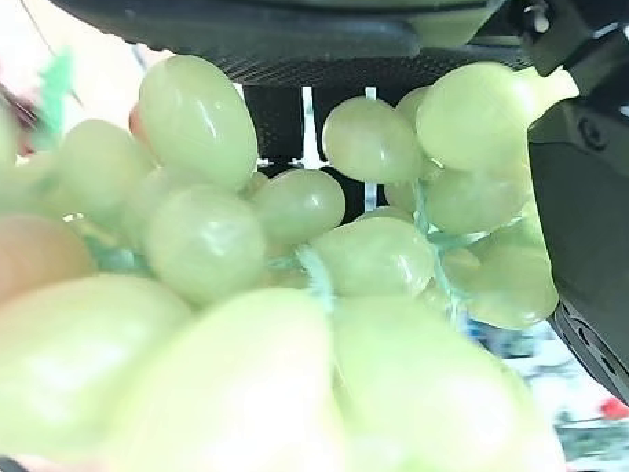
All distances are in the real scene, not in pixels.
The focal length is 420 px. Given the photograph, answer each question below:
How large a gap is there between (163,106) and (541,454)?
0.304 ft

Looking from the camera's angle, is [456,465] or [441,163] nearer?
[456,465]

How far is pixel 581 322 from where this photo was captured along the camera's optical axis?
8.3cm

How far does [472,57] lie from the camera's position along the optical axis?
0.09 metres

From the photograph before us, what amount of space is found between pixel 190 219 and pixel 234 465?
0.04 m

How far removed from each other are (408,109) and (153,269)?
72 millimetres

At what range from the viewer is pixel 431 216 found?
0.10 metres

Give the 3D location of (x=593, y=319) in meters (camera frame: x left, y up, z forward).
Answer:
(-0.056, -0.017, 0.079)

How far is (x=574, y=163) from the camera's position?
2.42 inches

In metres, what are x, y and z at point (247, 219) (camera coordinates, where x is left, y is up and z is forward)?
(0.012, 0.003, 0.077)

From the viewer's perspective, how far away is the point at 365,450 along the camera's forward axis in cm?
6.9

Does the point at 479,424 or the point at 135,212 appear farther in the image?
the point at 135,212

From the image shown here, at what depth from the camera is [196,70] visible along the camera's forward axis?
0.09 metres

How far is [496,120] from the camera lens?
7.9 centimetres

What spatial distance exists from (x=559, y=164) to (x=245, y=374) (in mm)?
59

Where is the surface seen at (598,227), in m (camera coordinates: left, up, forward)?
(-0.047, 0.001, 0.064)

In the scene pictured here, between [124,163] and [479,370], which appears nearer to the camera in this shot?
[479,370]

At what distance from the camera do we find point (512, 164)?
0.08 meters

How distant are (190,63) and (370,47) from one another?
41mm

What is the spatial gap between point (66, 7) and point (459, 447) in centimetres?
8.5

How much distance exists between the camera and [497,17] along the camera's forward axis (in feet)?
0.20
